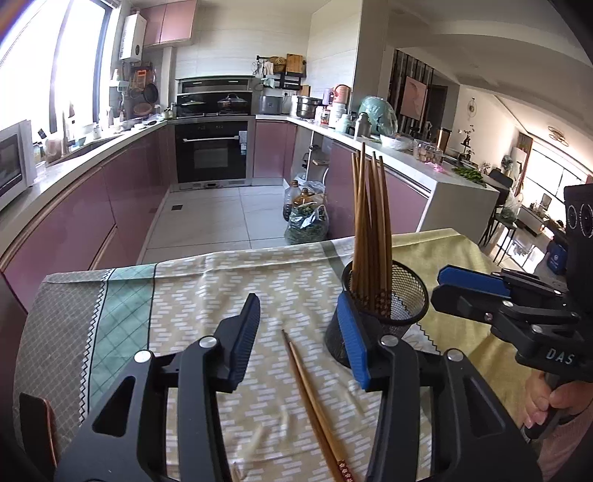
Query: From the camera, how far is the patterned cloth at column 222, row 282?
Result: roughly 296 mm
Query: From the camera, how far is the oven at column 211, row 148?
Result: roughly 2071 mm
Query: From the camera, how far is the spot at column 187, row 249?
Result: roughly 1466 mm
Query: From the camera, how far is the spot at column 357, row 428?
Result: roughly 159 mm
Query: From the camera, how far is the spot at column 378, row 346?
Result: roughly 74 mm
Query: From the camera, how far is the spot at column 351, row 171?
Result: roughly 1166 mm
